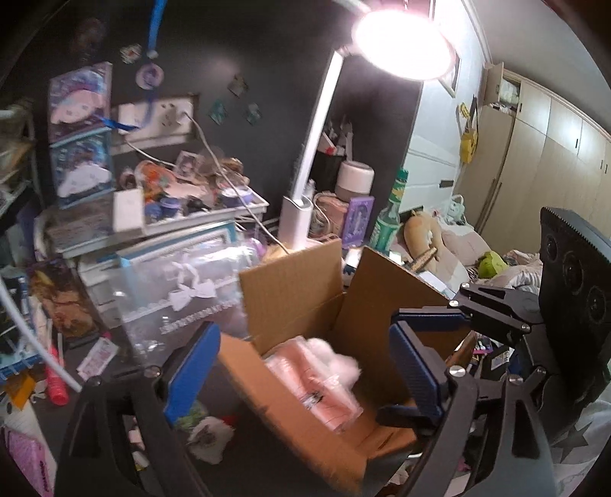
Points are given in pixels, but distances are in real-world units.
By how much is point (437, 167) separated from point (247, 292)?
1.352 m

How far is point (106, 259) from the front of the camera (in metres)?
0.236

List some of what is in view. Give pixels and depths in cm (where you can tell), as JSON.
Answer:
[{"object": "white desk lamp", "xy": [301, 213], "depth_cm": 45.6}, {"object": "open cardboard box", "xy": [290, 279], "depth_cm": 22.7}, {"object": "white bow", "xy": [183, 294], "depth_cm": 28.3}, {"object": "white fluffy plush toy", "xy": [343, 363]}, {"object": "cluttered tray shelf", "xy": [191, 218], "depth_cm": 30.0}, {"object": "green bottle", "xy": [386, 224], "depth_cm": 47.8}]

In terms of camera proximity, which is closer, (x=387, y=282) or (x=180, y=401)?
(x=180, y=401)

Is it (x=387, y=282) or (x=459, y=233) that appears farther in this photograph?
(x=459, y=233)

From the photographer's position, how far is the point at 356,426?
23.4cm

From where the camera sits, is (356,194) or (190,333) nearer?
(190,333)

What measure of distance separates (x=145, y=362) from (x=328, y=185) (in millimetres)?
566

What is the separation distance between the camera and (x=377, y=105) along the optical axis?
0.504 meters

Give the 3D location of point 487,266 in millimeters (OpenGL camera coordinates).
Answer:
(1126, -51, -1115)

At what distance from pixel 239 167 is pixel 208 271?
0.687 feet

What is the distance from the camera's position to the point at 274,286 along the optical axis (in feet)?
0.703

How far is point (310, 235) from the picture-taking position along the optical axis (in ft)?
1.930

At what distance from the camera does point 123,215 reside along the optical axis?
0.728 ft

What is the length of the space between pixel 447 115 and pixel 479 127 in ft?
3.783

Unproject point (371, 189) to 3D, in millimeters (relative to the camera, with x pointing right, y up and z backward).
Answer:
(183, 186, -600)

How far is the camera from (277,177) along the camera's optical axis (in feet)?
1.837

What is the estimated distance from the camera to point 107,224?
0.219 m
